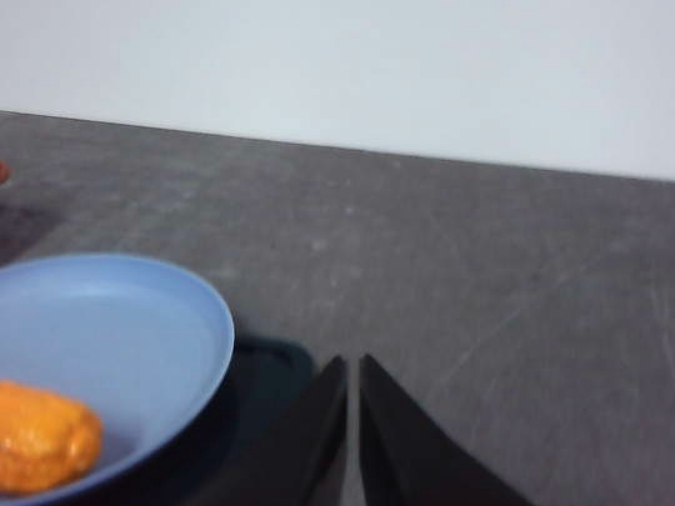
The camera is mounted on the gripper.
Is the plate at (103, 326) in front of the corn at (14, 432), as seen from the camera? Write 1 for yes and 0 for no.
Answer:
0
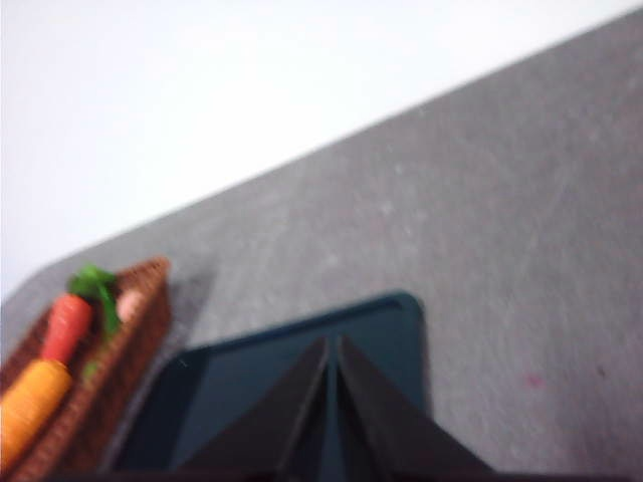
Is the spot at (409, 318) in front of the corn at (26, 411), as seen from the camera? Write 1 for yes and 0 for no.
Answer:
1
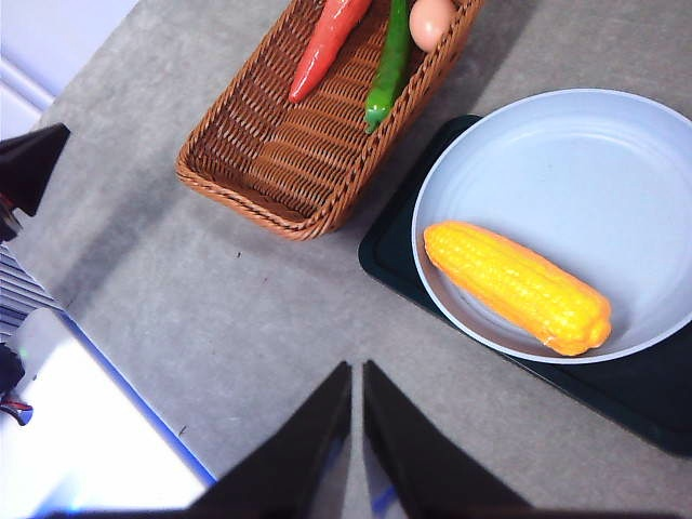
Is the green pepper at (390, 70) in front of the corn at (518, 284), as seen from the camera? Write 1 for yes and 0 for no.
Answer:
0
